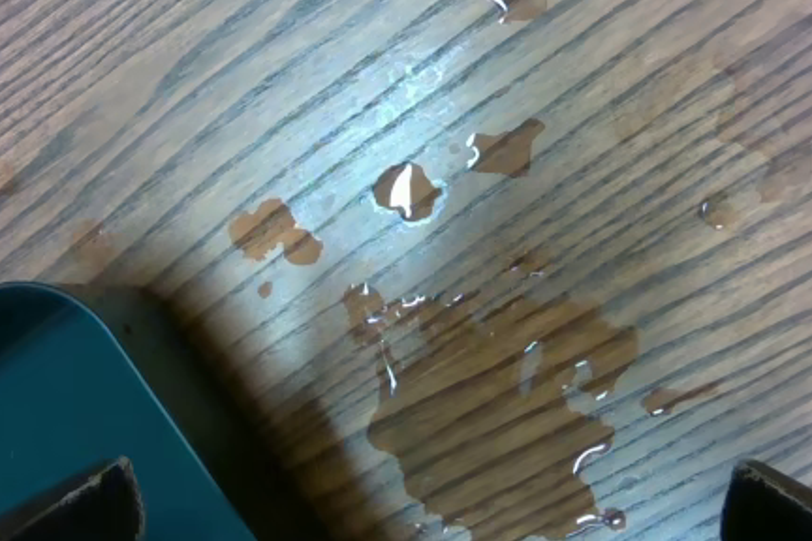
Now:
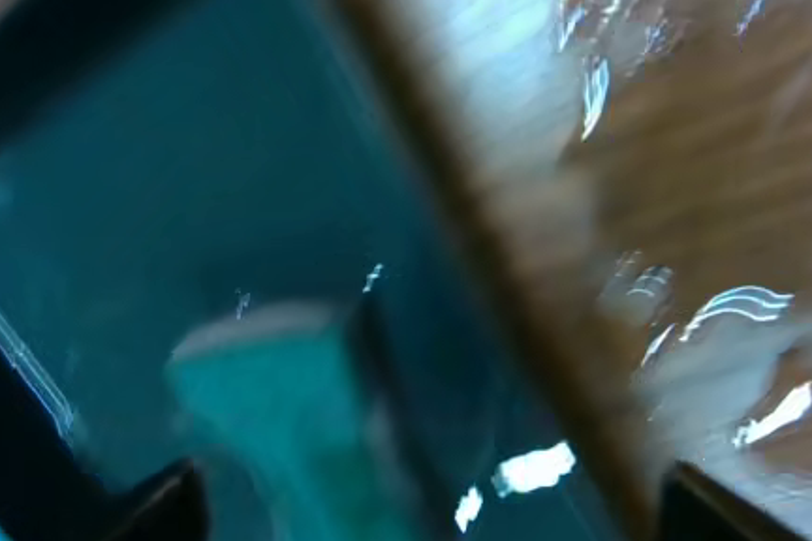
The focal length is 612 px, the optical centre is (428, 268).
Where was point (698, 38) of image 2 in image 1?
[456, 331]
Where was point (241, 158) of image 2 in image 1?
[83, 457]
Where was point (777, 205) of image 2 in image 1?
[542, 450]
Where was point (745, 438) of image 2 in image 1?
out of view
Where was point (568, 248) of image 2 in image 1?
[386, 505]
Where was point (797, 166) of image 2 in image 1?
[550, 419]
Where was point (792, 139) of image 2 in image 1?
[541, 399]
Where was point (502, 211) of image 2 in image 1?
[326, 479]
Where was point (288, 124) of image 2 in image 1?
[127, 424]
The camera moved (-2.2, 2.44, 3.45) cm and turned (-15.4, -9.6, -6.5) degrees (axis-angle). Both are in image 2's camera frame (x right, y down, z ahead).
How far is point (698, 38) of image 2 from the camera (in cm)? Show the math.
Same point in image 1: (456, 331)
Lens distortion: small
Without the rotation = (456, 331) rotated by (15.4, 9.6, 6.5) degrees = (564, 174)
Parallax in y = 174 - 38 = 136 px
Pixels from centre = 174 - 268 = -94 px
Depth = (focal length * move down - pixels from centre * move ahead) / parallax = (612 * 2.44 - (-94) * 3.45) / 136 = (1493.28 - (-324.3)) / 136 = 1817.58 / 136 = 13.4 cm
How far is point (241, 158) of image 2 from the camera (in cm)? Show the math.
Same point in image 1: (83, 457)
Lens distortion: small
Without the rotation = (83, 457) rotated by (15.4, 9.6, 6.5) degrees = (209, 249)
Parallax in y = 249 - 158 = 91 px
Pixels from centre = 249 - 268 = -19 px
Depth = (focal length * move down - pixels from centre * move ahead) / parallax = (612 * 2.44 - (-19) * 3.45) / 91 = (1493.28 - (-65.55)) / 91 = 1558.83 / 91 = 17.1 cm
